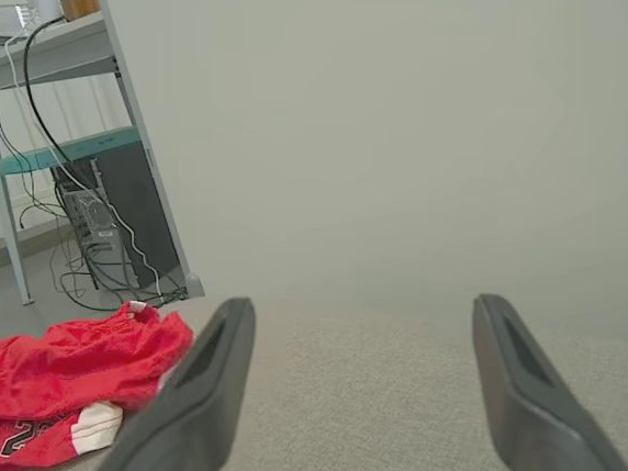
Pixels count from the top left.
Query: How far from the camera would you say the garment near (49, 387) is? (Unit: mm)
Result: Close to 433mm.
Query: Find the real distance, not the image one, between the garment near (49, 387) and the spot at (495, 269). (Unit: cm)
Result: Best guess: 55.3cm.
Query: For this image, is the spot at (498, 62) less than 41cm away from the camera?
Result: No
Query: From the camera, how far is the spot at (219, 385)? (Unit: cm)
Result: About 8.9cm.
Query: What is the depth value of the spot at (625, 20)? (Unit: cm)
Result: Somewhere near 54.5cm.
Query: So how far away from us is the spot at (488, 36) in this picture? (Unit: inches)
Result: That's 25.0in.
